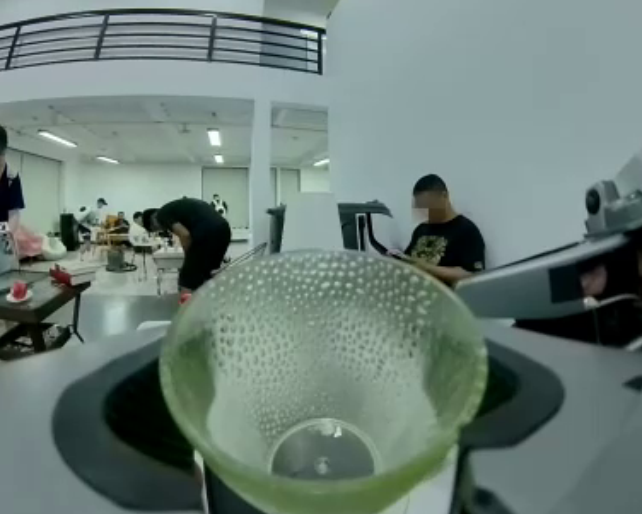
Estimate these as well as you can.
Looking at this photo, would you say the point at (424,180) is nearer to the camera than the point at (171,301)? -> yes
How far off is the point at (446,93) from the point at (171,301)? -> 351 cm
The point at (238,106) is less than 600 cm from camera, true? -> yes
